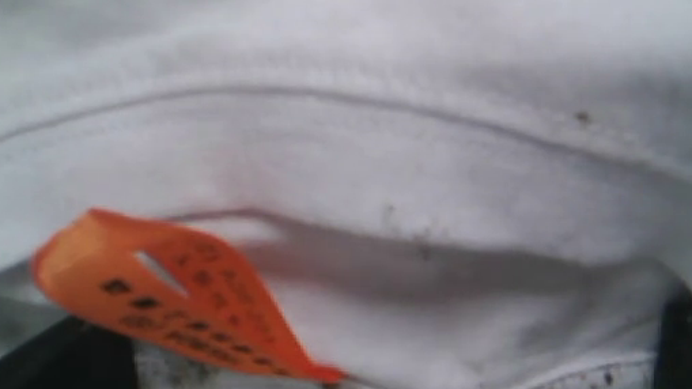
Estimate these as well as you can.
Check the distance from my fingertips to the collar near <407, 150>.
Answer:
Around 42 mm
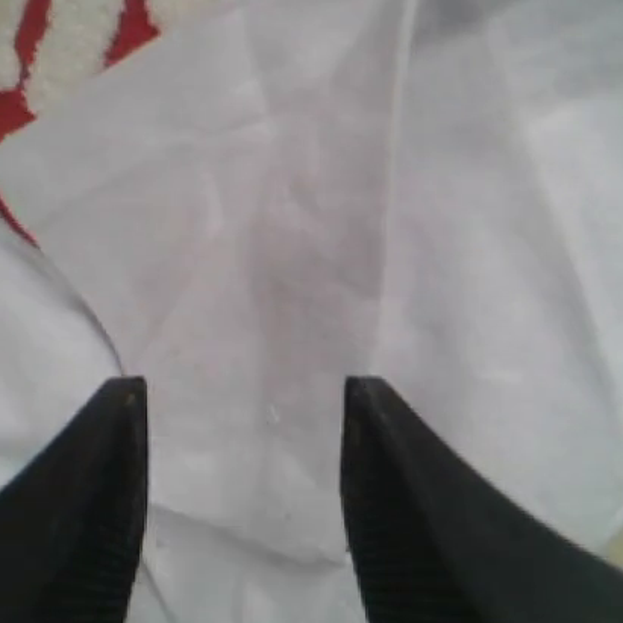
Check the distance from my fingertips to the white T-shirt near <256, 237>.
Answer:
Around 50 mm
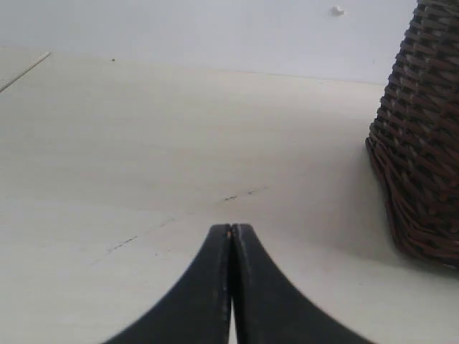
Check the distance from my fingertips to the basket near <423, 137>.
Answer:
Around 291 mm
